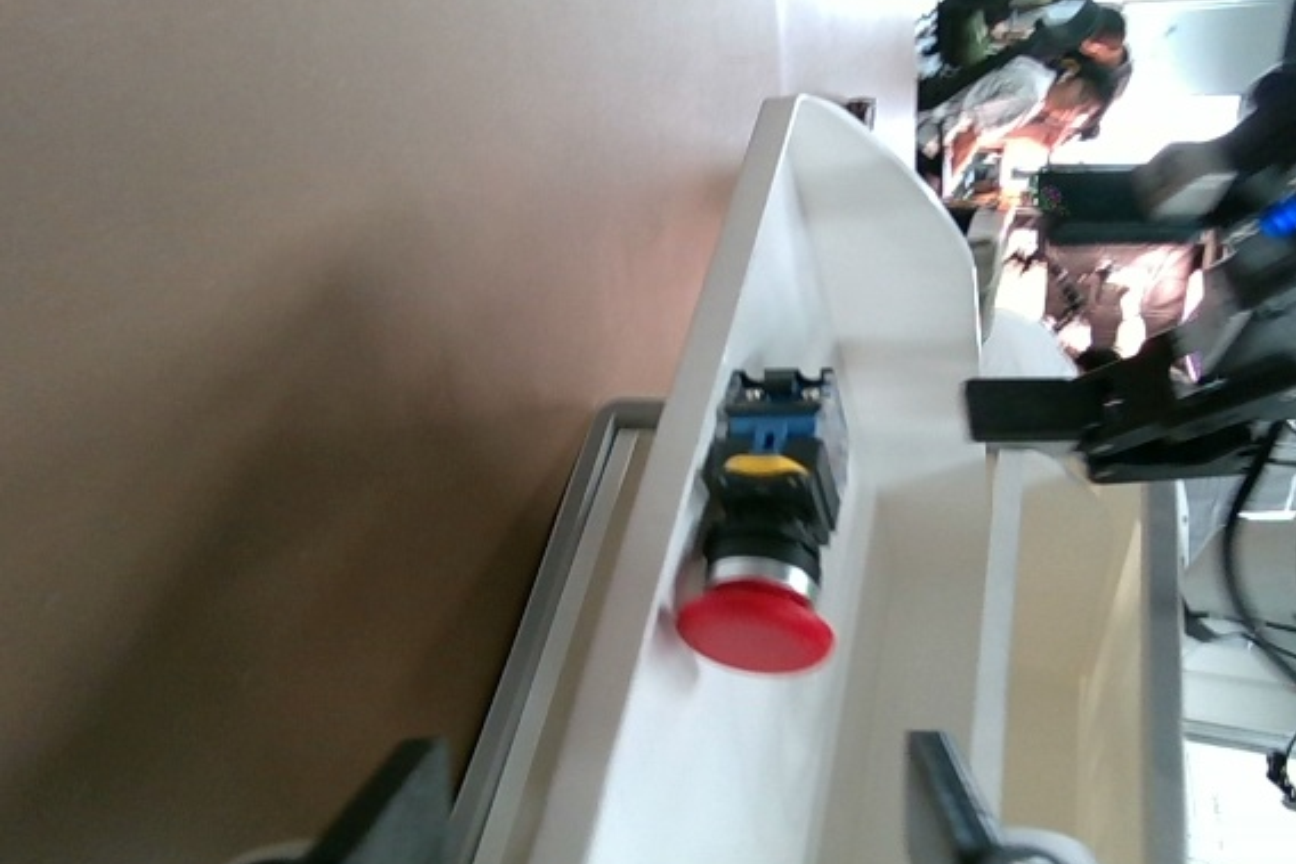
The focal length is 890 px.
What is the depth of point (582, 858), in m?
0.17
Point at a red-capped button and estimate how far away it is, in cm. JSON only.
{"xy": [758, 625], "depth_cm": 21.4}
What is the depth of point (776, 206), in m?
0.29
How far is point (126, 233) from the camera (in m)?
0.23
